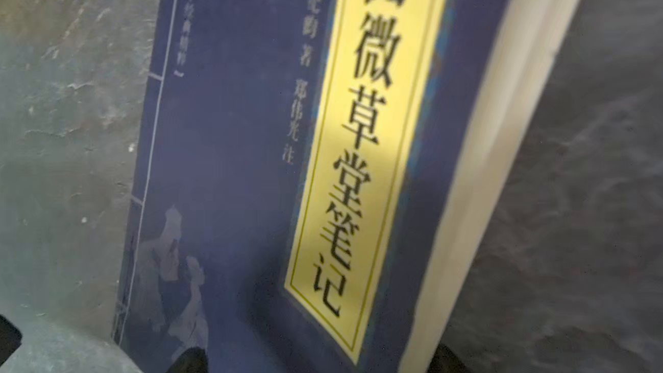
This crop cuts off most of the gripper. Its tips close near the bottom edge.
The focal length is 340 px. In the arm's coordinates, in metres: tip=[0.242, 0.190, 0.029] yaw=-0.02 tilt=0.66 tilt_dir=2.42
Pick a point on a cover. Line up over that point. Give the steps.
Cover: at (261, 149)
Going straight down, the gripper lands at: (344, 340)
Offset right in the picture ≈ -0.022 m
Offset up in the picture ≈ 0.058 m
Picture right, in the arm's axes = (cos(yaw), sin(yaw)) = (cos(-0.02), sin(-0.02)) = (1.000, -0.020)
Picture up, in the arm's axes = (-sin(yaw), cos(yaw)) = (0.020, 1.000)
Move = offset right × picture right + offset up × picture up = -0.022 × (1.000, -0.020) + 0.058 × (0.020, 1.000) = (-0.021, 0.058) m
Target = tip + move = (0.242, 0.190) + (-0.021, 0.058) = (0.221, 0.248) m
Length of the move = √((-0.021)² + 0.058²) = 0.062 m
Lined up already (within 0.02 m)? 0.062 ≥ 0.02, so no
